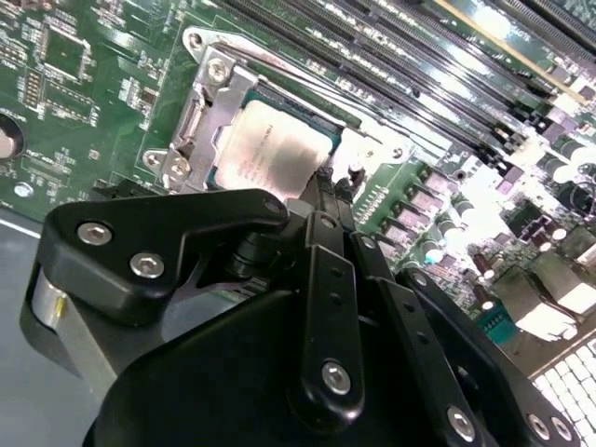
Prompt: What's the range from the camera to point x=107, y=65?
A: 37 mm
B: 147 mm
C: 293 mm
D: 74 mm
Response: B: 147 mm

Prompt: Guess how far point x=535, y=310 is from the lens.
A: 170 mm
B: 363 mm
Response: A: 170 mm

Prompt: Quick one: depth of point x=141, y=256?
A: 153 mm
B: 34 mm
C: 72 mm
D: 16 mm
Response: C: 72 mm

